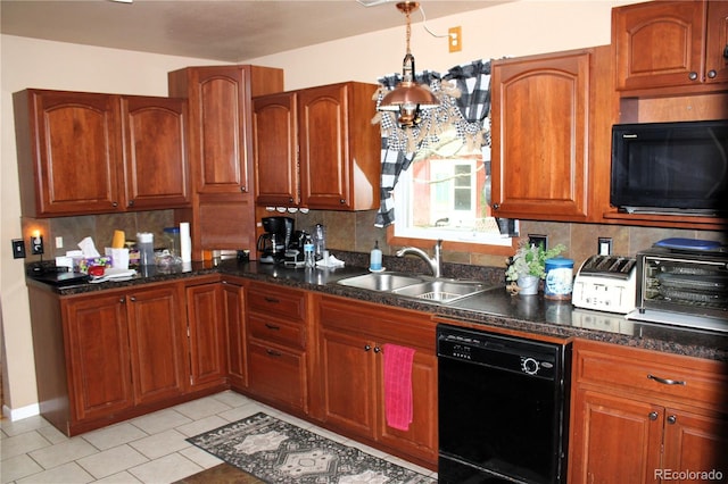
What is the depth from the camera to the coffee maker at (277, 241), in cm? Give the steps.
Edge pixels: (275, 216), (275, 262)
True size across the view ≈ 33.6 cm
Size in the image = 262 − 216 = 46 px
Focal length ≈ 600 px
Distance = focal length × true size ÷ size in the image = 600 × 33.6 ÷ 46 = 438.3 cm
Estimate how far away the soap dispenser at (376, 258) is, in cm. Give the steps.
Edge pixels: (376, 240), (376, 272)
True size across the view ≈ 21.0 cm
Size in the image = 272 − 240 = 32 px
Distance = focal length × true size ÷ size in the image = 600 × 21.0 ÷ 32 = 393.8 cm
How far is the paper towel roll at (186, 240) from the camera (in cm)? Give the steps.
Edge pixels: (185, 222), (186, 263)
True size across the view ≈ 30.8 cm
Size in the image = √((186 − 185)² + (263 − 222)²) = 41 px
Distance = focal length × true size ÷ size in the image = 600 × 30.8 ÷ 41 = 450.7 cm
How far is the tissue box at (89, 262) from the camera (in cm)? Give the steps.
Edge pixels: (73, 264), (110, 264)
True size across the view ≈ 24.8 cm
Size in the image = 110 − 73 = 37 px
Distance = focal length × true size ÷ size in the image = 600 × 24.8 ÷ 37 = 402.2 cm
